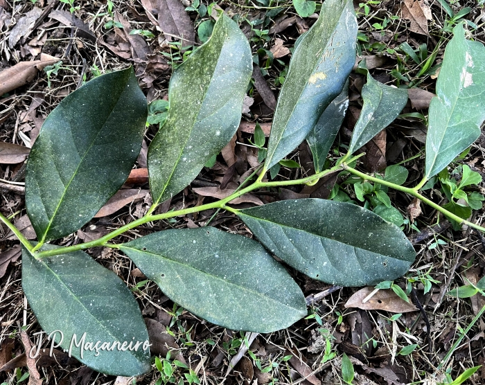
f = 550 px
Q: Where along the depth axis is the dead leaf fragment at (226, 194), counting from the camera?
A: It's roughly 38.4cm from the lens.
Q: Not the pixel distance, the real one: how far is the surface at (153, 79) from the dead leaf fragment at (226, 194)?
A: Roughly 10.1cm in a straight line.
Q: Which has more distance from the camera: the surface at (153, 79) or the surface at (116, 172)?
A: The surface at (153, 79) is deeper.
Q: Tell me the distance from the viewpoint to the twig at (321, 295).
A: I'd say 37.4cm.
